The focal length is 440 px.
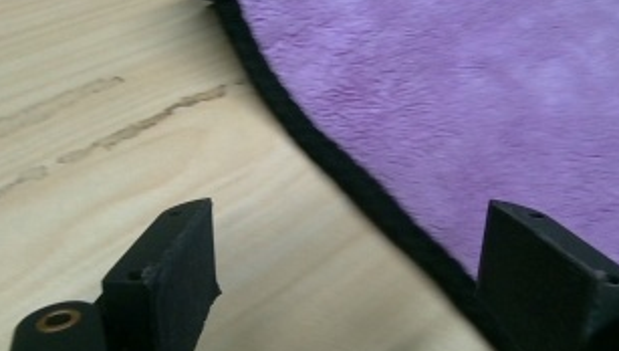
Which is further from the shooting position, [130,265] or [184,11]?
[184,11]

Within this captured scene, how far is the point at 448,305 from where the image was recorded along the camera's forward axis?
12.8 cm

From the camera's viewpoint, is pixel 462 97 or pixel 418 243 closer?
pixel 418 243

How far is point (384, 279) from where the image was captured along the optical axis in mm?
131

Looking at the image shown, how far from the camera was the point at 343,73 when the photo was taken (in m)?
0.174

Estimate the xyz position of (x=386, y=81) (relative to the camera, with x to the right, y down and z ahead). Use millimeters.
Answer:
(30, -37, 174)

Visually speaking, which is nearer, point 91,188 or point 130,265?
point 130,265

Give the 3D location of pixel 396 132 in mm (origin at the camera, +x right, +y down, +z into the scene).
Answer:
(32, -16, 161)

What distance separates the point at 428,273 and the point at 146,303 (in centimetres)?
9.2

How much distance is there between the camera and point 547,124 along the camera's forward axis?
0.169 m

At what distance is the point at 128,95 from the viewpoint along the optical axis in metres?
0.159

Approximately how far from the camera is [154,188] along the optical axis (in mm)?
140

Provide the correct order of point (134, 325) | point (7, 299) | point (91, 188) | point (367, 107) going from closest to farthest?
point (134, 325), point (7, 299), point (91, 188), point (367, 107)

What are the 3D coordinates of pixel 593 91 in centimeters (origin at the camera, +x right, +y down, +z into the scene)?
(11.7, -3.4, 18.1)

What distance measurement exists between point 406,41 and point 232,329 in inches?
5.32

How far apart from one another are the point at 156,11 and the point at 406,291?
148mm

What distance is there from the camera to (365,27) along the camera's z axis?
18.9 centimetres

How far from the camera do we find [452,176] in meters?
0.153

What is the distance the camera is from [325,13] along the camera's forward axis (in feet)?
0.631

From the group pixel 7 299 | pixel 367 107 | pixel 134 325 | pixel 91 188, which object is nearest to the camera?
pixel 134 325

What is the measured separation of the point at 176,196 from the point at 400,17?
0.410 feet

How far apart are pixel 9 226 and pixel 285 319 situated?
8.6 cm

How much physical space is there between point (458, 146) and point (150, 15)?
13.4 centimetres
